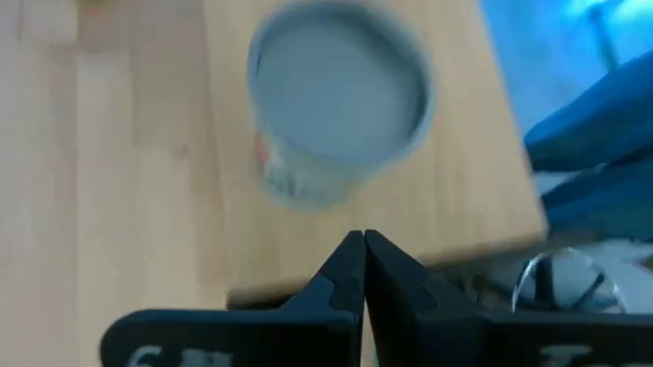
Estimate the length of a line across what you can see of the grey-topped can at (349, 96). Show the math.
True size ≈ 6.7 cm
Opposite edges: (254, 114), (430, 82)
Apparent size = √((430 − 254)² + (114 − 82)²) = 179 px
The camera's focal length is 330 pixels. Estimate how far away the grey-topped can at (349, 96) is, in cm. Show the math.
Distance = focal length × true size / apparent size = 330 × 6.7 / 179 = 12.4 cm
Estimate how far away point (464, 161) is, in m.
0.210
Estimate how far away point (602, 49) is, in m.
1.693
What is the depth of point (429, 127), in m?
0.210
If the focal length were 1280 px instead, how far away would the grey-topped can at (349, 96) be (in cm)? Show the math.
Distance = focal length × true size / apparent size = 1280 × 6.7 / 179 = 47.9 cm
